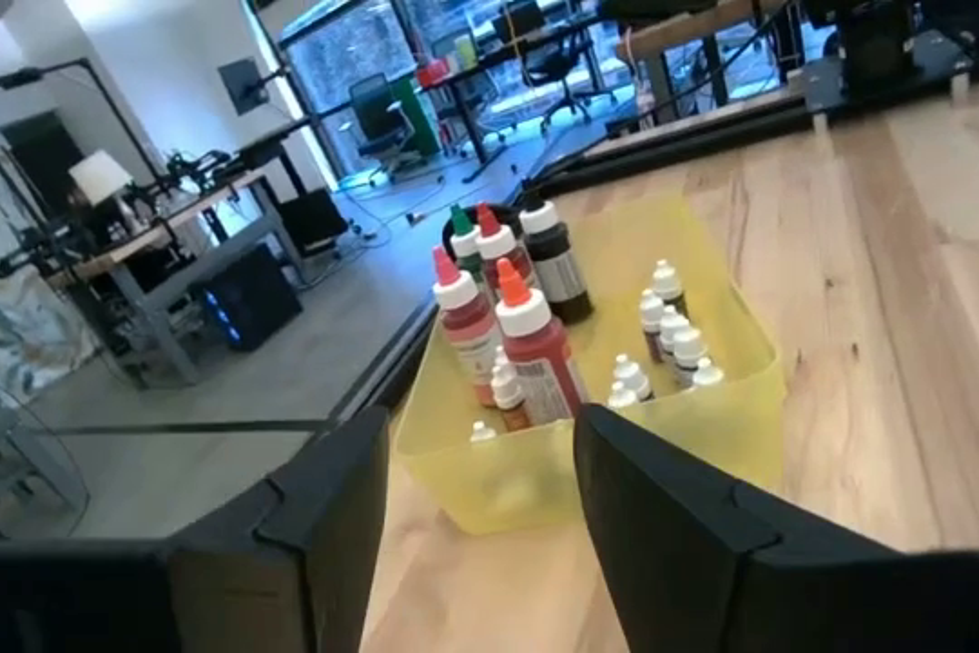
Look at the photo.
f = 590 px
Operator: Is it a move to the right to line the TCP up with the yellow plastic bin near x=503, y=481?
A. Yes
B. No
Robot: A.
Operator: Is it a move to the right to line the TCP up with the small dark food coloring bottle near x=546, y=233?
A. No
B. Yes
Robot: B.
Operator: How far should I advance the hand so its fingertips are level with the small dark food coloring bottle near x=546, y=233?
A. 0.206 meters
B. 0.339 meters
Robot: B.
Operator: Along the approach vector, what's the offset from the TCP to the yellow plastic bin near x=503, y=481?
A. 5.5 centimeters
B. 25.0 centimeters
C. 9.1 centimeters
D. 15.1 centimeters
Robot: D.
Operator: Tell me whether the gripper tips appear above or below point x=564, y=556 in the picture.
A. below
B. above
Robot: B.
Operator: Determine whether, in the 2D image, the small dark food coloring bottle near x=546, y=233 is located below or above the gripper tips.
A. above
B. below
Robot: A.
